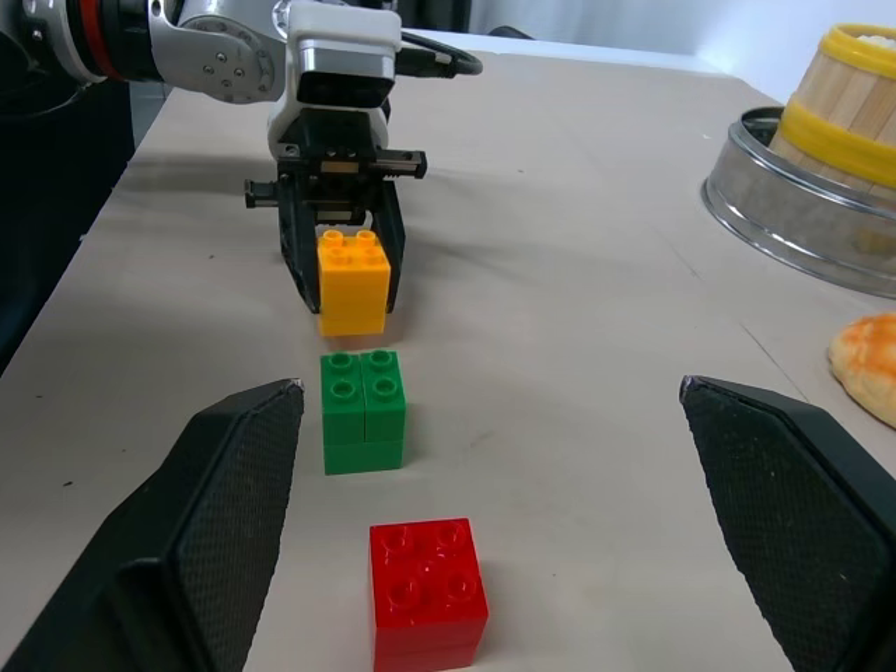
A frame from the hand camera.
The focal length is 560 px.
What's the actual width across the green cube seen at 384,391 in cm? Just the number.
1.5
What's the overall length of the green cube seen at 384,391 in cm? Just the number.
3.6
